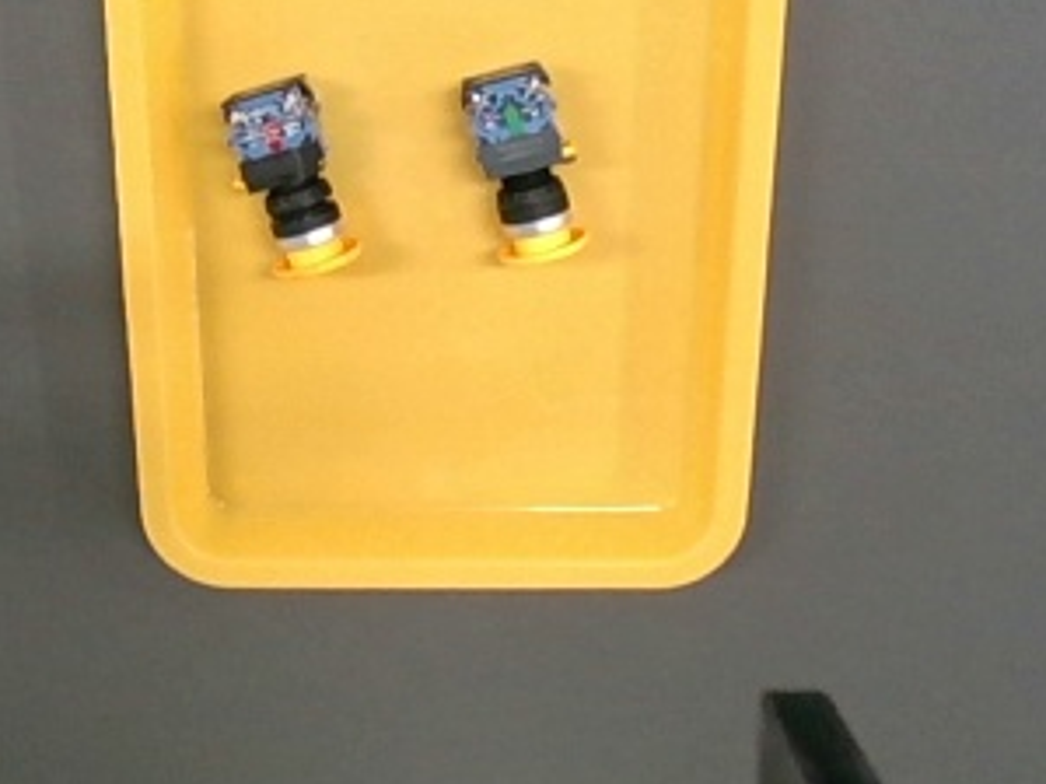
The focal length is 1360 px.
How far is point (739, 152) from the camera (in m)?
0.542
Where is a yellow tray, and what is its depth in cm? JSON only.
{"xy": [428, 414], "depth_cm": 60.4}
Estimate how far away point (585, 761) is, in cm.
65.9
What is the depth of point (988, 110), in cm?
56.0
